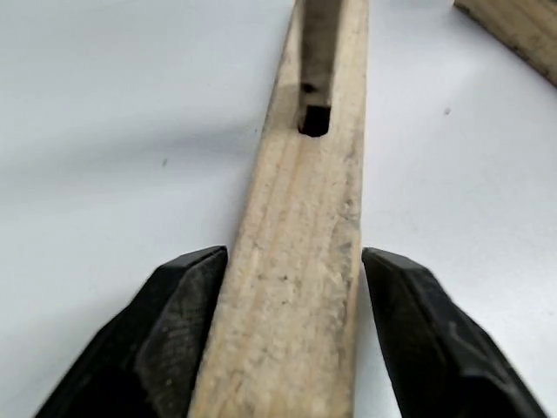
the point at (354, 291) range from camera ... 3.1 in
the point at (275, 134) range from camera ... 3.8 in
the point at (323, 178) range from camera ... 3.5 in
